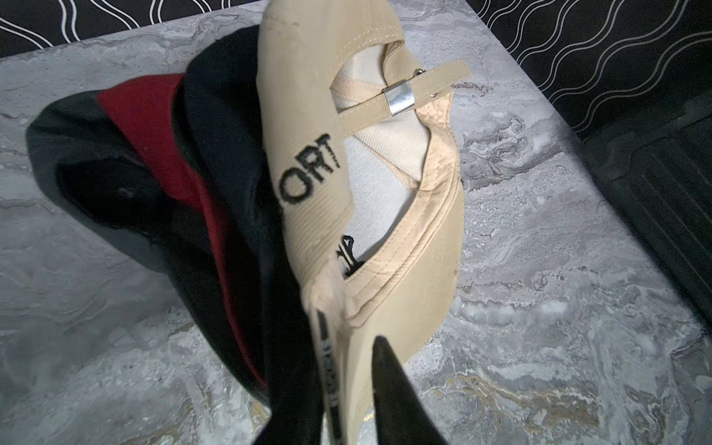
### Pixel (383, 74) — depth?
Estimated at 185 mm.

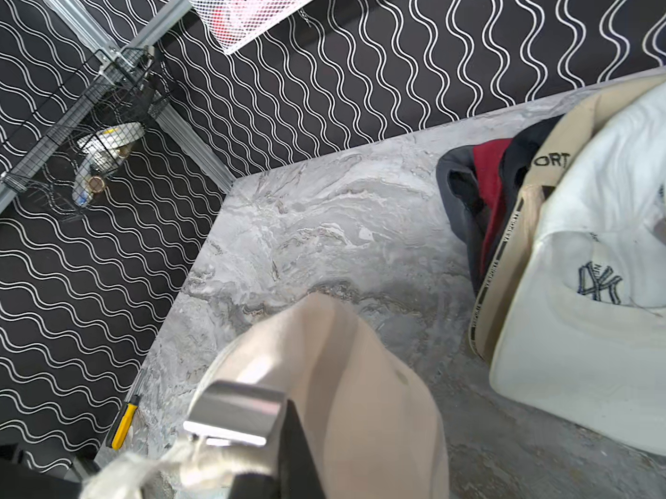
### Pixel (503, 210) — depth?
Estimated at 323 mm.

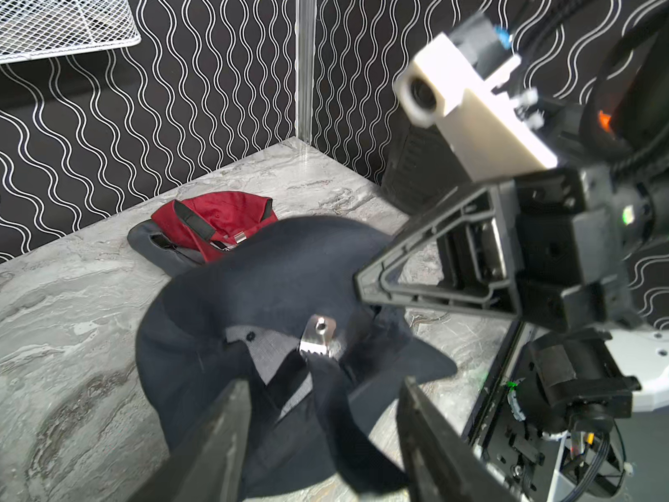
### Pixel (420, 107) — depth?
Estimated at 166 mm.

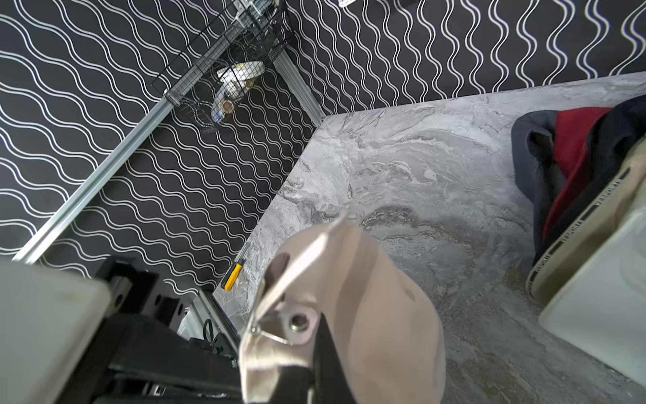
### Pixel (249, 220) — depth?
Estimated at 824 mm.

